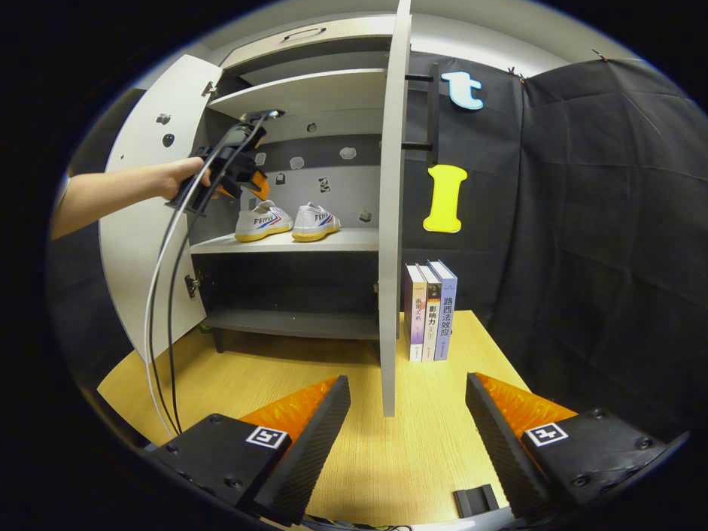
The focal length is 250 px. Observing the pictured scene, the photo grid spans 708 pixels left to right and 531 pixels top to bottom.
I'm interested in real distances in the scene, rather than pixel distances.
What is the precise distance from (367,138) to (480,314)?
0.952 metres

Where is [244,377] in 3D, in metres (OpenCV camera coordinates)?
(-0.283, 0.297, 0.484)

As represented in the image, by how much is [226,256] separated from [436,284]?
60.9 centimetres

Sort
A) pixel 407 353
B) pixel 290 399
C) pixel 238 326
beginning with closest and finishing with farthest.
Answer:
1. pixel 290 399
2. pixel 238 326
3. pixel 407 353

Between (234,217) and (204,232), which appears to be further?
(234,217)

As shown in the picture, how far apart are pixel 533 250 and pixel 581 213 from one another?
0.281 meters

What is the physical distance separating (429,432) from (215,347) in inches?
24.26

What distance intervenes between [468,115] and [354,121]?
1.681ft

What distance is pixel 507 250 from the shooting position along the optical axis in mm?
890

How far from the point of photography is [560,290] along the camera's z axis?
2.001 feet

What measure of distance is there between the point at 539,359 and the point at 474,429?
645 millimetres

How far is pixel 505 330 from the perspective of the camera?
0.893 meters

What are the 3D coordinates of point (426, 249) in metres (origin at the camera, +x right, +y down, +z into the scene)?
(0.272, -0.070, 0.869)

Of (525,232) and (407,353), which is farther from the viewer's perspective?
(525,232)

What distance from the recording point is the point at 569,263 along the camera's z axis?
573mm

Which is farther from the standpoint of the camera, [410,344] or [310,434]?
[410,344]

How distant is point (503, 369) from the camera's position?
0.444 m

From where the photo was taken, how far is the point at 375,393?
43.5 centimetres

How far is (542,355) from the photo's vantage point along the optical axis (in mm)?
655

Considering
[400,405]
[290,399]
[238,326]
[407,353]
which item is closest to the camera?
[290,399]

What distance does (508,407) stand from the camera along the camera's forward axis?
76 mm

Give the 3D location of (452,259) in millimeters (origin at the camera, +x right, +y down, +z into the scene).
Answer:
(387, -30, 891)

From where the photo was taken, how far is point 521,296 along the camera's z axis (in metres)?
0.817
